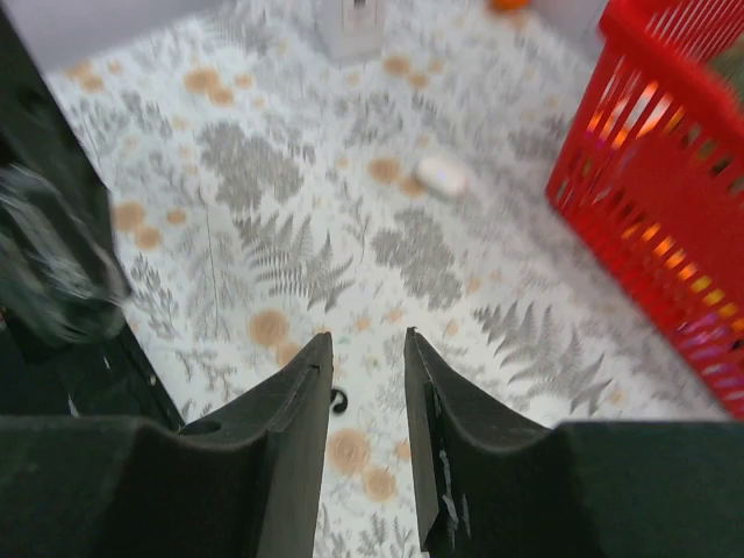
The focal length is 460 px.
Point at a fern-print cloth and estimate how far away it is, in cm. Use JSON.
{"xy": [274, 220], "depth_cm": 52.5}
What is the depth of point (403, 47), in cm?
65.0
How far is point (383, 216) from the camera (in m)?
0.533
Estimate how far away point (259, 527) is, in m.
0.064
